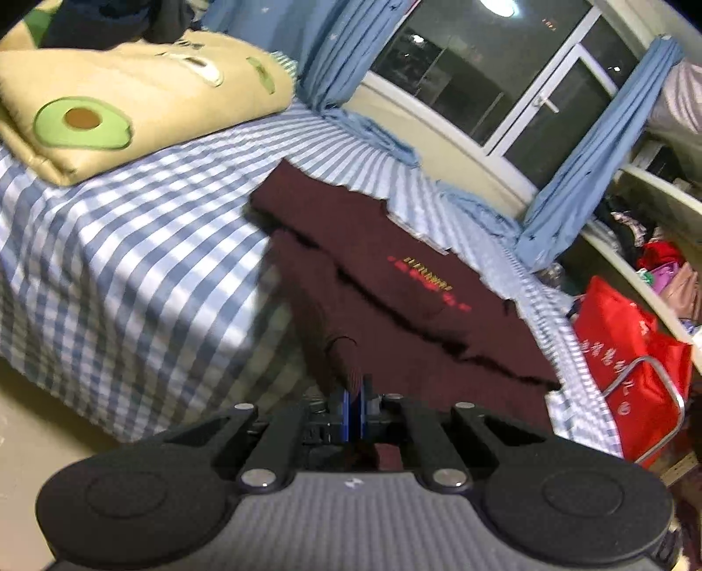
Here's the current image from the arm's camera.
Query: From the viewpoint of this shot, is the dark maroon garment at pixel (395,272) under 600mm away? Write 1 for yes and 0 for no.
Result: 1
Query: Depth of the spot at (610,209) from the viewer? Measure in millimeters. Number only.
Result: 1284
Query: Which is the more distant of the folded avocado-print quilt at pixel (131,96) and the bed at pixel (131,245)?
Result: folded avocado-print quilt
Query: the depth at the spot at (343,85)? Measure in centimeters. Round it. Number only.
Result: 123
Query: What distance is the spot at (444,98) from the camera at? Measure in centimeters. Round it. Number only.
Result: 146
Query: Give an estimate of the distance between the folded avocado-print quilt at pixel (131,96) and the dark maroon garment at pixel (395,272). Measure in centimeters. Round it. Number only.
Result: 47
